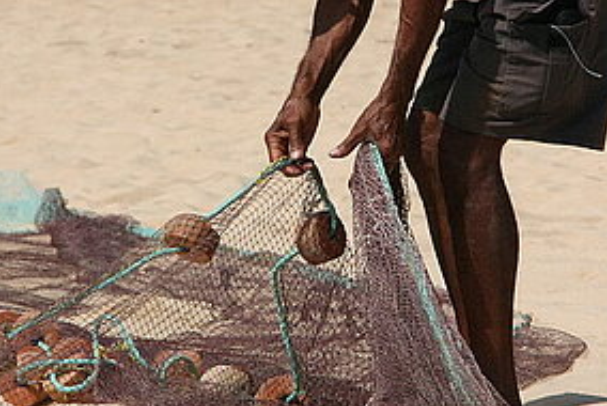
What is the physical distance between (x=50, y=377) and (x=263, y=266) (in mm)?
955

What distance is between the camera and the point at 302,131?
26.8ft

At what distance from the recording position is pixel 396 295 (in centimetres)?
766

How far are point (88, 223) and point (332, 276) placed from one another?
3.13 m

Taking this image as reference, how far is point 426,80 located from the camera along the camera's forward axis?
8037 millimetres

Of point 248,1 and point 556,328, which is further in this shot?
point 248,1

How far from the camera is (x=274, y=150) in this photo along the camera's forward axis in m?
8.27

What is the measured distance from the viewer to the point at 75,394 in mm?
8098

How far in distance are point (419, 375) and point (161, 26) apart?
1134cm

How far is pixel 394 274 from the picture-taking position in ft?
25.2

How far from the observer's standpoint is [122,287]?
973 cm

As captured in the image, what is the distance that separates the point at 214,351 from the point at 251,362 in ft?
0.67

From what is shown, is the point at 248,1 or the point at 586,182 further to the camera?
the point at 248,1

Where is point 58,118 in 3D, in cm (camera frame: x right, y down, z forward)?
(-93, -32, 1549)

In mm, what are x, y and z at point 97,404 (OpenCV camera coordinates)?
(-415, 406, 8209)

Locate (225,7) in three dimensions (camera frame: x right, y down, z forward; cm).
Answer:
(-37, -93, 1948)

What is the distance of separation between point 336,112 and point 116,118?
83 cm

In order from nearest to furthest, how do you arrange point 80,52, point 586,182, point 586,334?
point 586,334 → point 586,182 → point 80,52

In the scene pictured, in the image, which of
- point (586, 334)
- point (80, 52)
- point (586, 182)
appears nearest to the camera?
point (586, 334)

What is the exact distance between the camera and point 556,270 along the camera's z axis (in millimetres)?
11106

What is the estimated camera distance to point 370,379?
26.4 feet

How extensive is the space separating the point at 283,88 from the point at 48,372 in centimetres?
791
